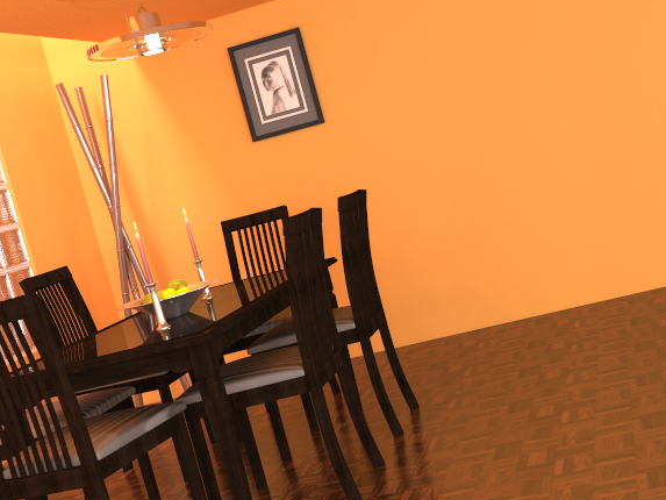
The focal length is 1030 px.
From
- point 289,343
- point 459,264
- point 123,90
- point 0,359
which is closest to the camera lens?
point 0,359

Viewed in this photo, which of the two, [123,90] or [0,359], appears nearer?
[0,359]

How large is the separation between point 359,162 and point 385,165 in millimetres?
123

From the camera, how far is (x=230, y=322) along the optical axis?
2822 mm

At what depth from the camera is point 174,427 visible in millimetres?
2802

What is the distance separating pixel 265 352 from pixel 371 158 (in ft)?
6.04

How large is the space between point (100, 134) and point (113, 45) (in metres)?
1.71

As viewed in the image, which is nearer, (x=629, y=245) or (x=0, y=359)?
(x=0, y=359)

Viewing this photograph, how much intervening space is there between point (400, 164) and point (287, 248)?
2.02 meters

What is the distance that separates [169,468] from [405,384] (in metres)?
0.92

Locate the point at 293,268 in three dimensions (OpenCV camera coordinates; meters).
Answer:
(-0.10, 0.05, 2.80)

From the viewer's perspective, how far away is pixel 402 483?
114 inches

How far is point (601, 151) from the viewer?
4.50 m

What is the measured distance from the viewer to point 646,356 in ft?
11.4

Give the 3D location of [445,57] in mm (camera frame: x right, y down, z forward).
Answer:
(510, -872, 4614)

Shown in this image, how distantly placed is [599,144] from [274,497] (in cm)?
226

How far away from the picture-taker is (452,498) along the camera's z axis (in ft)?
8.76

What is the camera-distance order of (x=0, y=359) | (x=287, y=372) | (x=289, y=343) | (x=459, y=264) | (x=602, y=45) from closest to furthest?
1. (x=0, y=359)
2. (x=287, y=372)
3. (x=289, y=343)
4. (x=602, y=45)
5. (x=459, y=264)

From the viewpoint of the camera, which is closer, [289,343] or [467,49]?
[289,343]

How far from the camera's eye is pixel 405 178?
4.74 meters

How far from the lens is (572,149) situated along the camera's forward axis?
453cm

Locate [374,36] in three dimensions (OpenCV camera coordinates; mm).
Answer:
(191, -976, 4680)

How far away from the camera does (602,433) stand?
9.25 feet
